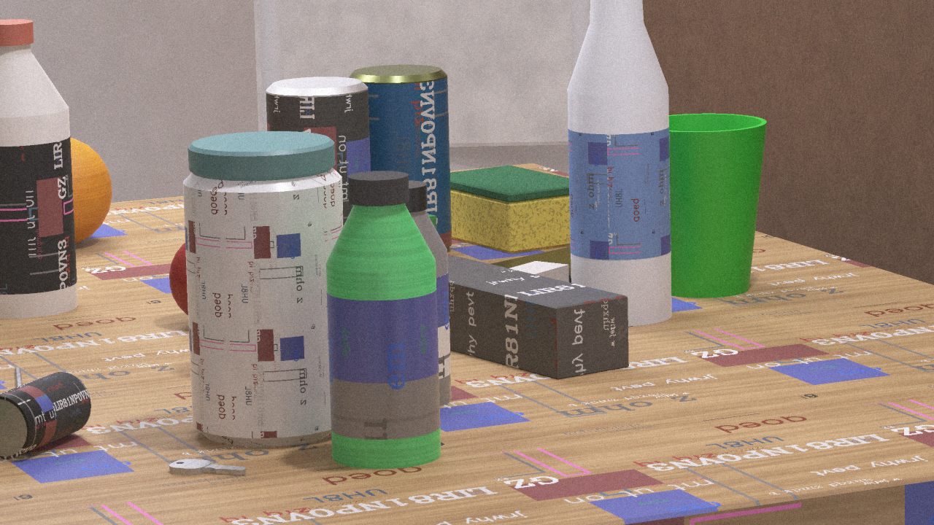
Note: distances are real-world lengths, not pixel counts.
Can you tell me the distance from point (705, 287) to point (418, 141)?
0.25 meters

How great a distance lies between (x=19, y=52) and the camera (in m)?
2.12

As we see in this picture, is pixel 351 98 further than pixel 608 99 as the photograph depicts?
Yes

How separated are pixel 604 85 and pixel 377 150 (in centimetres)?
28.2

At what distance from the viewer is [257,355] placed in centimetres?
175.8

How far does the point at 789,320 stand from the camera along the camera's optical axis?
6.749ft

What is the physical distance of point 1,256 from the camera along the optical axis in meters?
2.12

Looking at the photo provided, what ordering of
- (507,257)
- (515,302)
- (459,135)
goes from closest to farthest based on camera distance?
(515,302), (507,257), (459,135)

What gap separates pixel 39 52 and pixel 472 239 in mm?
3006

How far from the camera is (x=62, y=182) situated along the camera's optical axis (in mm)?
2125

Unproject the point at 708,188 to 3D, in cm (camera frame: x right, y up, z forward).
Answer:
(14.7, 4.5, 211.0)

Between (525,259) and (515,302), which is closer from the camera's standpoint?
(515,302)

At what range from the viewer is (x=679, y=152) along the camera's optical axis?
2107mm

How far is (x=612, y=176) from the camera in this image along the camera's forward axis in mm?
2036

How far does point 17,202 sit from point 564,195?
0.39 metres

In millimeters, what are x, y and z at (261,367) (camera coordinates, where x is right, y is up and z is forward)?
(-104, -54, 1759)

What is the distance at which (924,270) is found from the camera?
7.661ft
